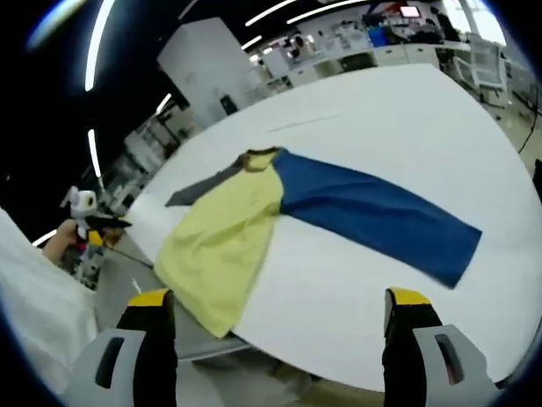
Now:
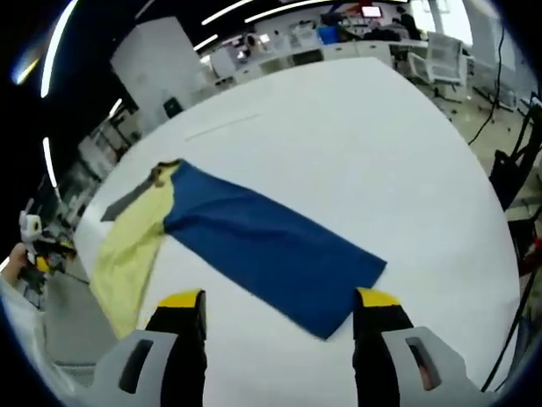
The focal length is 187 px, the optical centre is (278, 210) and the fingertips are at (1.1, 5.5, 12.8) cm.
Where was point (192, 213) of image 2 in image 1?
[316, 194]
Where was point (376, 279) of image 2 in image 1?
[476, 245]
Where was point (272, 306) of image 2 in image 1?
[414, 267]
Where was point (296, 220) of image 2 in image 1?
[418, 201]
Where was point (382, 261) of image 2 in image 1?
[478, 232]
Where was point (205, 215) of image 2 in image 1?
[338, 196]
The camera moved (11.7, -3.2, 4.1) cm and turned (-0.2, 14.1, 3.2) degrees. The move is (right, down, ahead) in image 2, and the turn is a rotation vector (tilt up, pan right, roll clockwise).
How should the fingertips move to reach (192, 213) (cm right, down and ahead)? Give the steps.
Same point in image 1: (316, 194)
Lens distortion: too large to triangulate
Depth by eye: about 26.9 cm
Right of the camera: about -13.3 cm
Down from the camera: about 0.4 cm
Offset = (right, down, depth) - fingertips = (-13.3, 0.4, 26.9) - (1.1, 5.5, 12.8) = (-14.4, -5.1, 14.1) cm
Between the fingers? no
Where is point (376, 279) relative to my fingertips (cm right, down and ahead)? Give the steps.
Same point in image 1: (476, 245)
Lens distortion: noticeable, but triangulation still works here
Without the rotation = (476, 245) rotated by (0.2, -14.1, -3.2) degrees = (398, 230)
Shift in y = 230 - 279 = -49 px
Pixels from centre = 230 - 210 = 20 px
Depth = (focal length * move down - pixels from centre * move ahead) / shift = (187 * (-3.2) - 20 * 4.1) / (-49) = (-598.4 - 82) / (-49) = -680.4 / (-49) = 13.9 cm
Right of the camera: about 8.5 cm
Down from the camera: about 6.0 cm
Offset = (right, down, depth) - fingertips = (8.5, 6.0, 13.9) - (1.1, 5.5, 12.8) = (7.4, 0.5, 1.1) cm
Between the fingers? no
